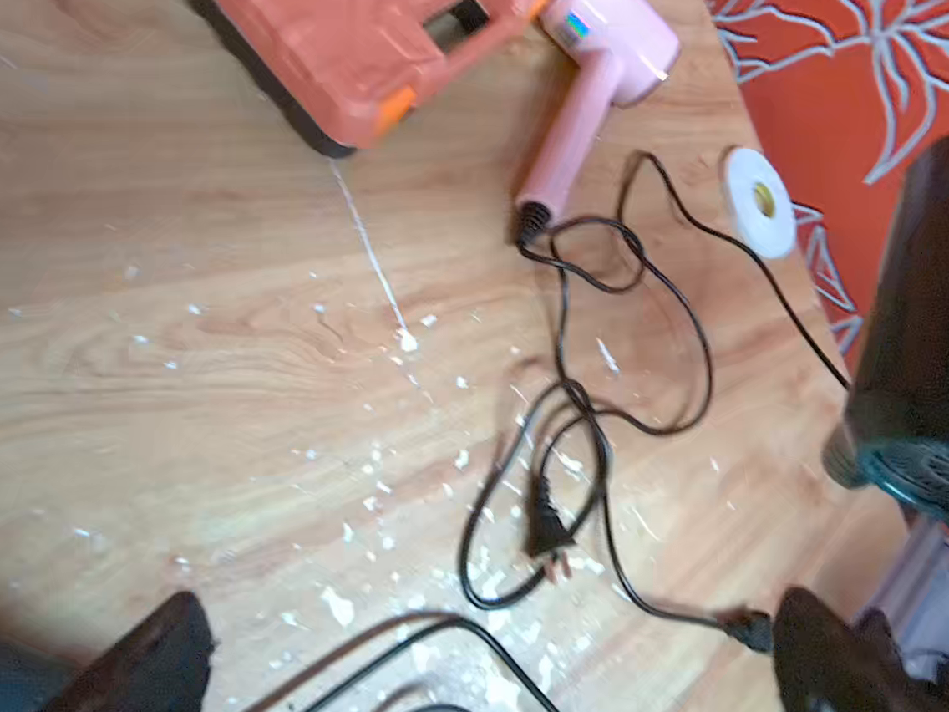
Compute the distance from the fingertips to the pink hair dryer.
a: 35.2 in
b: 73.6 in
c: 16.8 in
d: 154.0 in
c
